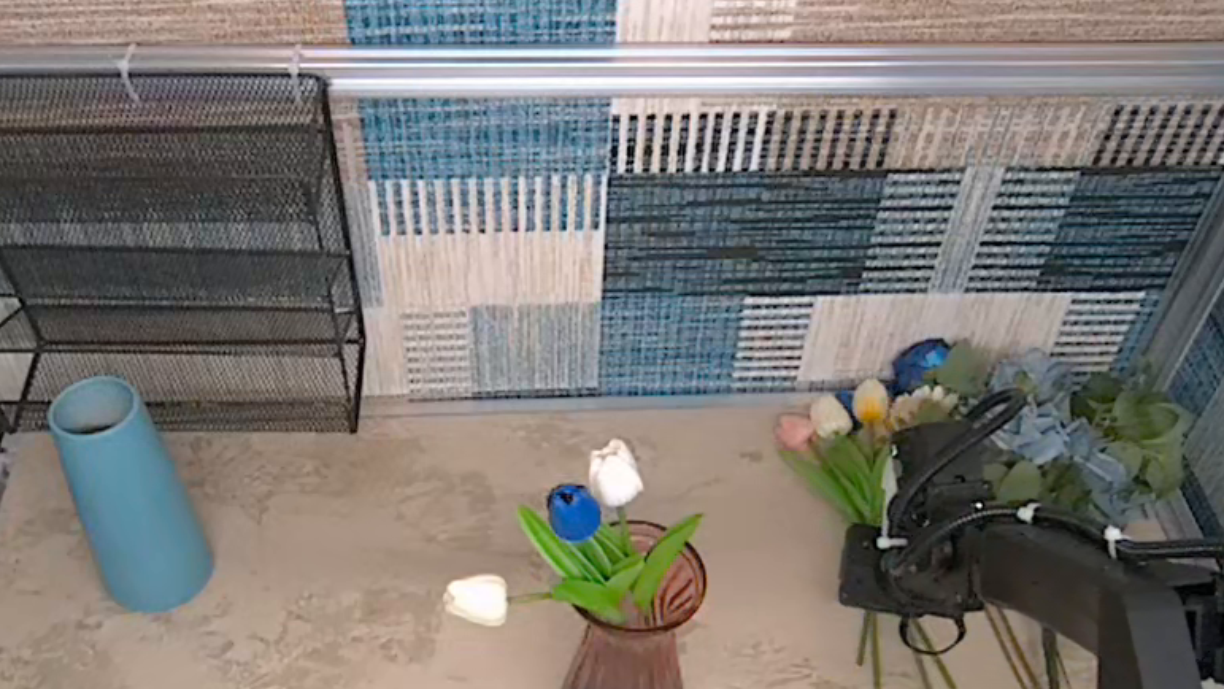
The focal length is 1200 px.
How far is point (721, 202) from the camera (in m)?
1.113
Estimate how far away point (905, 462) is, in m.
0.911
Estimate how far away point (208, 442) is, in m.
1.213
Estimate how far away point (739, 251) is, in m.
1.154
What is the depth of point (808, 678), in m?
1.032
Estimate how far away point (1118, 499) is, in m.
1.078
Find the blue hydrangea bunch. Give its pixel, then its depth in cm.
(1067, 437), 108.3 cm
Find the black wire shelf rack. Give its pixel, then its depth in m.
(173, 246), 1.127 m
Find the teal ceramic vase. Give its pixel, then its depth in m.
(156, 554), 1.050 m
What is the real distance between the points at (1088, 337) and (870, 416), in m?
0.268
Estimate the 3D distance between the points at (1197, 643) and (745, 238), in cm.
62.6
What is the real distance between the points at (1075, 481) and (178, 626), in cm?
80.7
